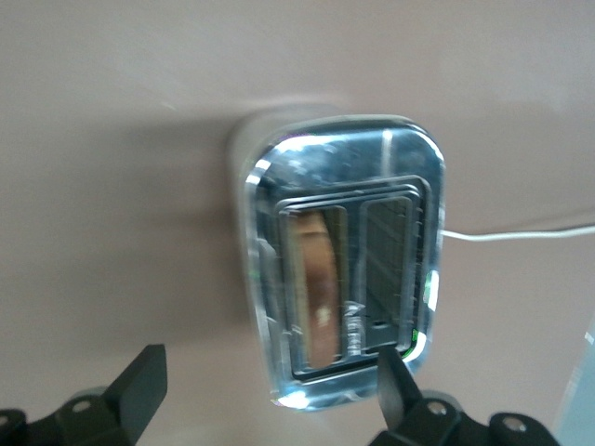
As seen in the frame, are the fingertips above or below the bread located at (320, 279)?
below
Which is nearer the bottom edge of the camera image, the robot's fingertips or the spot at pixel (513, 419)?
the spot at pixel (513, 419)
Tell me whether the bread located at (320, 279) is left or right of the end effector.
right
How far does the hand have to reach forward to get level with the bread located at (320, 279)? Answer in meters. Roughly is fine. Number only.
0.10
